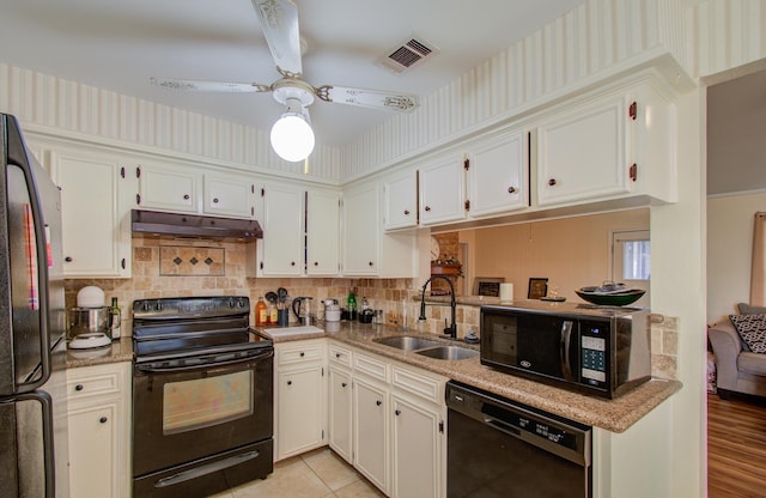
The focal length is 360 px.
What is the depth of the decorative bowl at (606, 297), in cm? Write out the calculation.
Edges: (575, 293), (645, 293)
Physical size ≈ 32.5 cm
Apparent size = 645 − 575 = 70 px
Distance from the camera = focal length × physical size / apparent size = 360 × 32.5 / 70 = 167.1 cm
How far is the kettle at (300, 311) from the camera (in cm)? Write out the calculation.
Edges: (302, 296), (302, 325)
Physical size ≈ 27.3 cm
Apparent size = 325 − 296 = 29 px
Distance from the camera = focal length × physical size / apparent size = 360 × 27.3 / 29 = 338.9 cm
